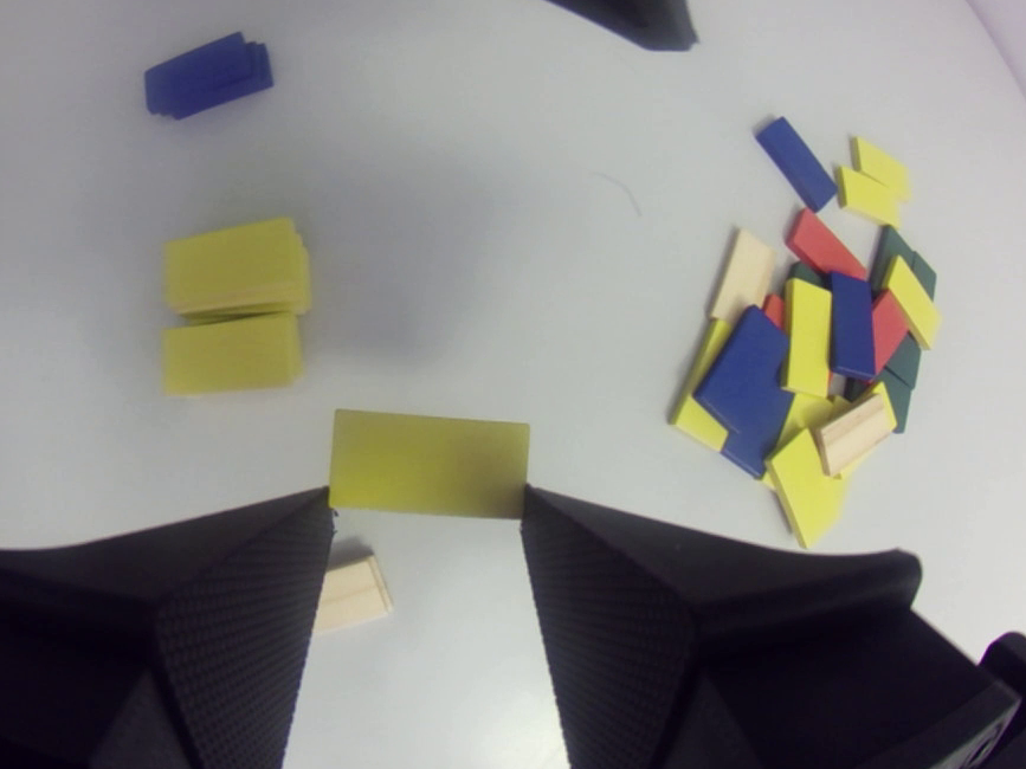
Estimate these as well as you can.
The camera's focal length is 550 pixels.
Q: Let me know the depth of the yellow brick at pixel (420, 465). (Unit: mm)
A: about 139 millimeters
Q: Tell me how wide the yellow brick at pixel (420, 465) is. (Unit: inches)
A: about 1.0 inches
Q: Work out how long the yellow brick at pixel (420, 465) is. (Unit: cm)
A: about 5.1 centimeters
